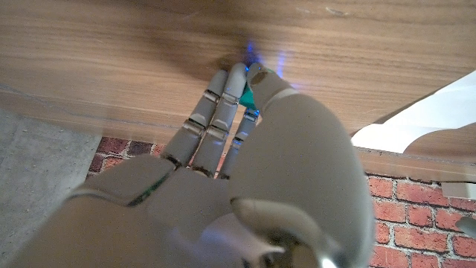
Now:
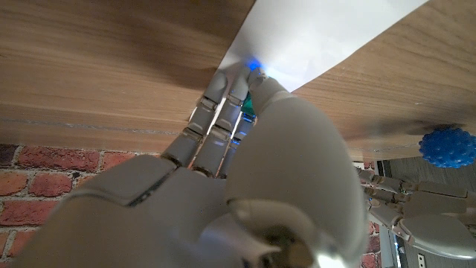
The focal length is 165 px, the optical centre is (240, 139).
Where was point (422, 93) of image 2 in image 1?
out of view
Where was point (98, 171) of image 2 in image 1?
hidden
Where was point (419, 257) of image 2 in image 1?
out of view
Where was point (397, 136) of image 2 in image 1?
out of view
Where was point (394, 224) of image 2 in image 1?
out of view
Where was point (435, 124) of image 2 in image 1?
out of view
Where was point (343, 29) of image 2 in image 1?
out of view
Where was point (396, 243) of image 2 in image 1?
out of view
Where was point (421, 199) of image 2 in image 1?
out of view
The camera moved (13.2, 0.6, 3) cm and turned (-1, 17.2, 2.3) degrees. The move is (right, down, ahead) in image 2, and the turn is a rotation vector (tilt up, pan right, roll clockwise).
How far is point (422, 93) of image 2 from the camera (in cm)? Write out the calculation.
Match in image 1: out of view, so can't triangulate
Depth by eye ≈ 17.4 cm
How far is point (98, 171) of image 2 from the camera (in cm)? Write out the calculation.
Match in image 1: hidden, so can't triangulate
Depth by eye ≈ 50.3 cm
